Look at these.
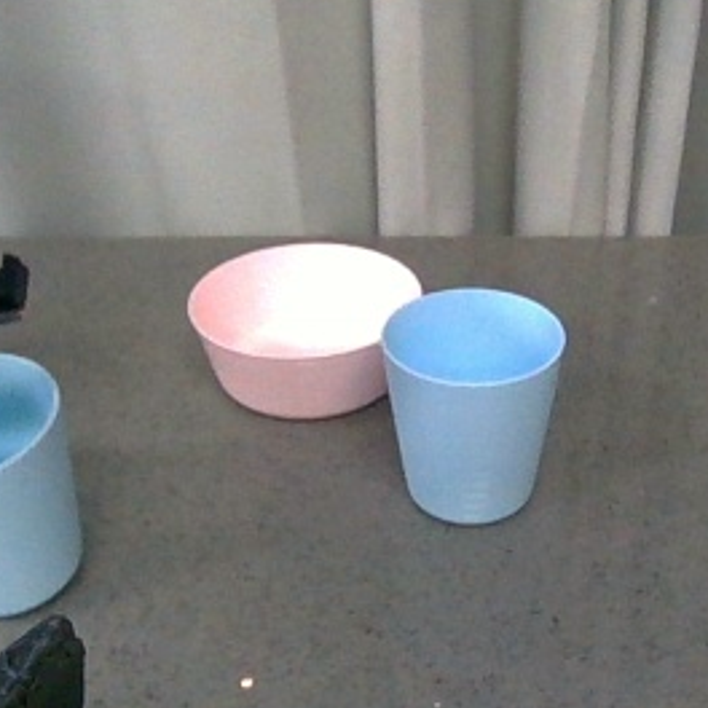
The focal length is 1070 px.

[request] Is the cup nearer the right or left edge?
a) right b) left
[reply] a) right
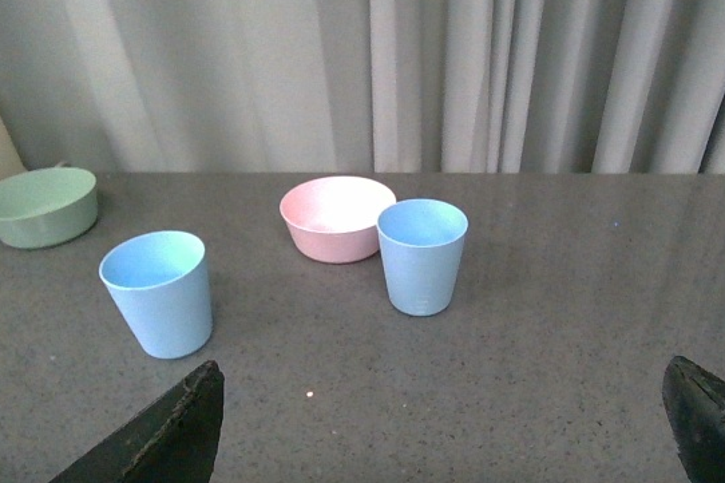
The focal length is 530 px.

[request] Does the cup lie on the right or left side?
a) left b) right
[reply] a) left
